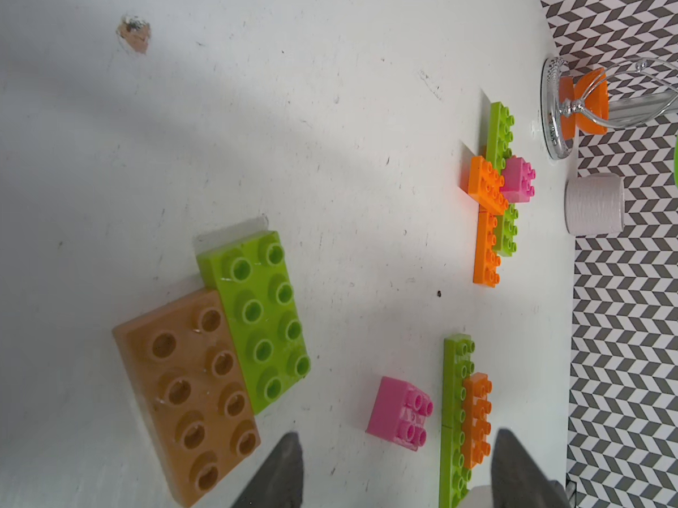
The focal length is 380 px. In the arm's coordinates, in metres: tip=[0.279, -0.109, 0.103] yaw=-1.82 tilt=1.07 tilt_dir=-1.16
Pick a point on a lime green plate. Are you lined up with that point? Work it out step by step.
Lime green plate: pixel (264, 318)
Going straight down, the gripper lands at: (207, 382)
Gap right in the image ≈ 0.024 m
Gap up in the image ≈ 0.019 m
Image right, in the arm's axes = (cos(yaw), sin(yaw)) = (cos(-1.82), sin(-1.82)) = (-0.247, -0.969)
Image up, in the arm's axes = (-sin(yaw), cos(yaw)) = (0.969, -0.247)
Move = gap right * image right + gap up * image up = 0.024 * (-0.247, -0.969) + 0.019 * (0.969, -0.247) = (0.012, -0.028) m
Goal = tip + move = (0.279, -0.109) + (0.012, -0.028) = (0.291, -0.137) m
Length of the move = sqrt(0.012^2 + (-0.028)^2) = 0.030 m
Lined up (within 0.02 m)? 0.030 >= 0.02, so no
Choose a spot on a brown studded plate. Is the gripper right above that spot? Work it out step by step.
Brown studded plate: pixel (188, 388)
Going straight down, the gripper lands at: (207, 382)
Gap right in the image ≈ -0.007 m
Gap up in the image ≈ 0.000 m
Image right, in the arm's axes = (cos(yaw), sin(yaw)) = (cos(-1.82), sin(-1.82)) = (-0.247, -0.969)
Image up, in the arm's axes = (-sin(yaw), cos(yaw)) = (0.969, -0.247)
Move = gap right * image right + gap up * image up = -0.007 * (-0.247, -0.969) + 0.000 * (0.969, -0.247) = (0.002, 0.007) m
Goal = tip + move = (0.279, -0.109) + (0.002, 0.007) = (0.281, -0.102) m
Length of the move = sqrt(0.002^2 + 0.007^2) = 0.007 m
Lined up (within 0.02 m)? 0.007 < 0.02, so yes
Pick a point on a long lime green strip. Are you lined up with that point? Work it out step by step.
Long lime green strip: pixel (452, 377)
Going straight down, the gripper lands at: (207, 382)
Gap right in the image ≈ 0.206 m
Gap up in the image ≈ -0.044 m
Image right, in the arm's axes = (cos(yaw), sin(yaw)) = (cos(-1.82), sin(-1.82)) = (-0.247, -0.969)
Image up, in the arm's axes = (-sin(yaw), cos(yaw)) = (0.969, -0.247)
Move = gap right * image right + gap up * image up = 0.206 * (-0.247, -0.969) + (-0.044) * (0.969, -0.247) = (-0.094, -0.189) m
Goal = tip + move = (0.279, -0.109) + (-0.094, -0.189) = (0.185, -0.298) m
Length of the move = sqrt((-0.094)^2 + (-0.189)^2) = 0.211 m
Lined up (within 0.02 m)? 0.211 >= 0.02, so no
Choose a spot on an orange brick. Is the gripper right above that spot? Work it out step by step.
Orange brick: pixel (476, 418)
Going straight down, the gripper lands at: (207, 382)
Gap right in the image ≈ 0.225 m
Gap up in the image ≈ -0.077 m
Image right, in the arm's axes = (cos(yaw), sin(yaw)) = (cos(-1.82), sin(-1.82)) = (-0.247, -0.969)
Image up, in the arm's axes = (-sin(yaw), cos(yaw)) = (0.969, -0.247)
Move = gap right * image right + gap up * image up = 0.225 * (-0.247, -0.969) + (-0.077) * (0.969, -0.247) = (-0.130, -0.199) m
Goal = tip + move = (0.279, -0.109) + (-0.130, -0.199) = (0.149, -0.308) m
Length of the move = sqrt((-0.130)^2 + (-0.199)^2) = 0.238 m
Lined up (within 0.02 m)? 0.238 >= 0.02, so no
